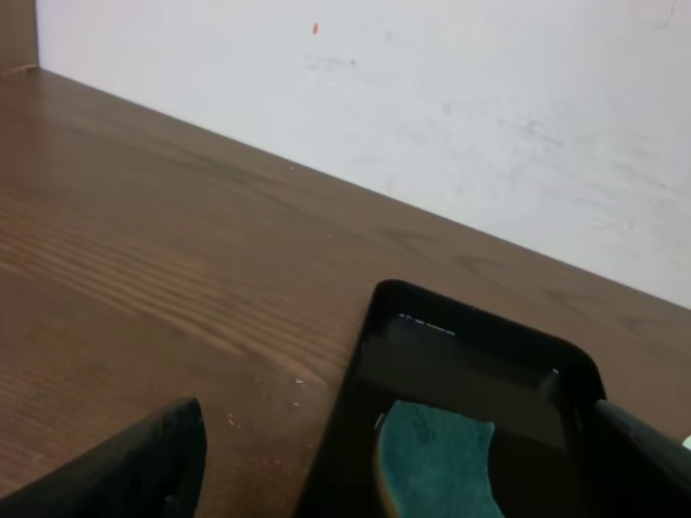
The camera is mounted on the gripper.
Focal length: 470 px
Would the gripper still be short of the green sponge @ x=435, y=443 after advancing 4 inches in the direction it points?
Yes
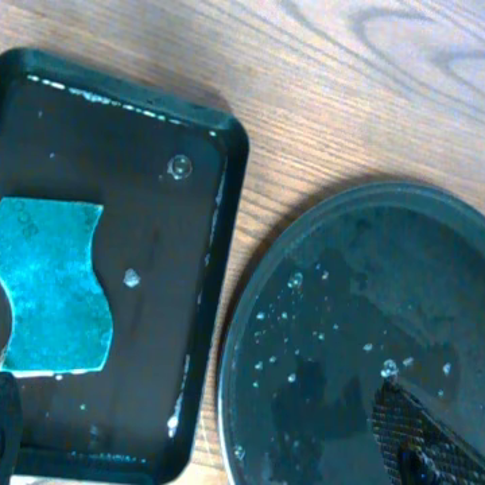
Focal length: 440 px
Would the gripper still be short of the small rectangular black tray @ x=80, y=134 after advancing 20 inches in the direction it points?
No
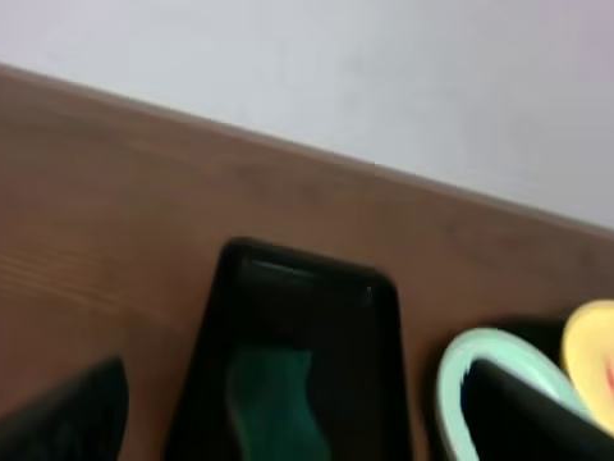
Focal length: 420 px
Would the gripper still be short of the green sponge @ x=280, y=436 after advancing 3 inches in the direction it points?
Yes
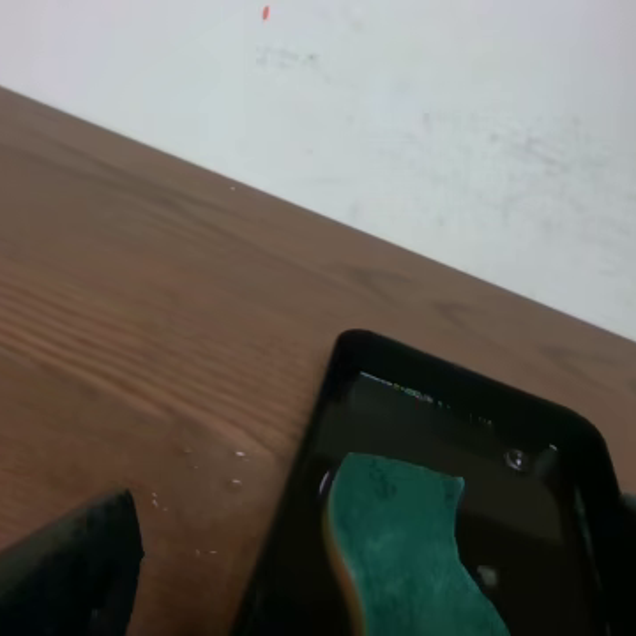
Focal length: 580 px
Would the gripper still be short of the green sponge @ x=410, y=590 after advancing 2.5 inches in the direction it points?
Yes
